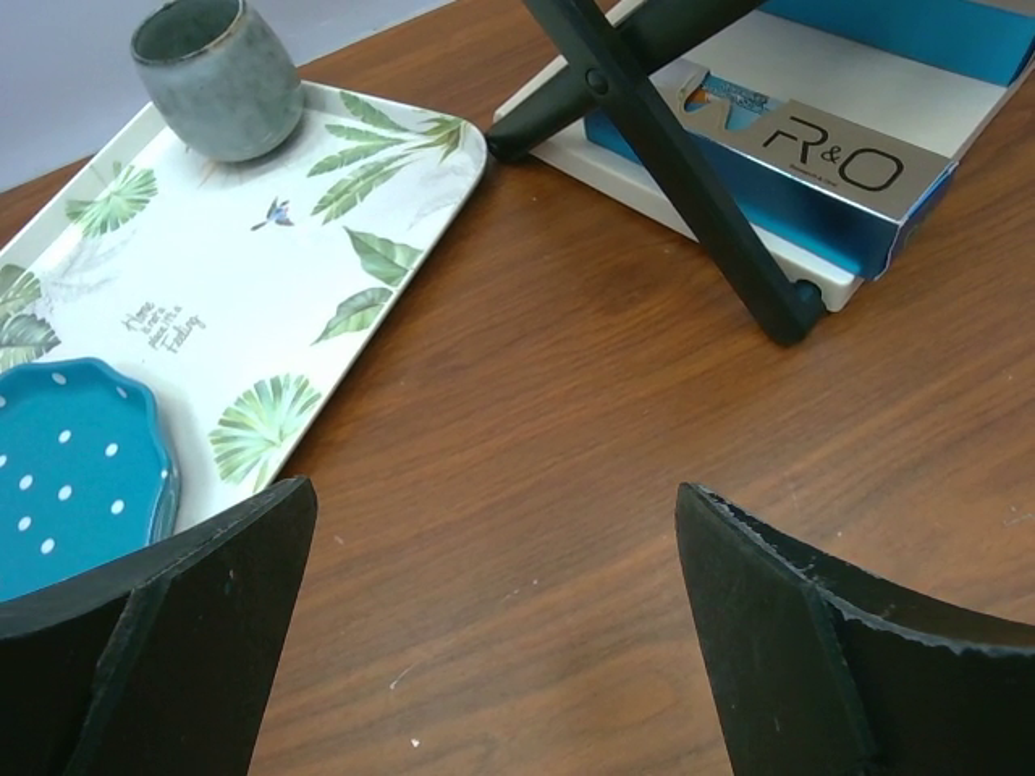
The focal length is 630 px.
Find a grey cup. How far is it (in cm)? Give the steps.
Pixel: (217, 71)
Endpoints: (163, 115), (276, 37)
Span in pixels = √((276 − 163)² + (115 − 37)²) = 137 px
Real span ≈ 9.1 cm
Distance from the camera = focal length × real span / span in pixels = 630 × 9.1 / 137 = 41.8 cm
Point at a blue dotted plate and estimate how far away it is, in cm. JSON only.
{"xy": [88, 468], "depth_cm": 34.9}
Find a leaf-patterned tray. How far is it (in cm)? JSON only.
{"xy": [232, 286], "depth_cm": 40.8}
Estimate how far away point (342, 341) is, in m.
0.372
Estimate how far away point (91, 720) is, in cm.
7.1
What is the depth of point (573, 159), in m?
0.386
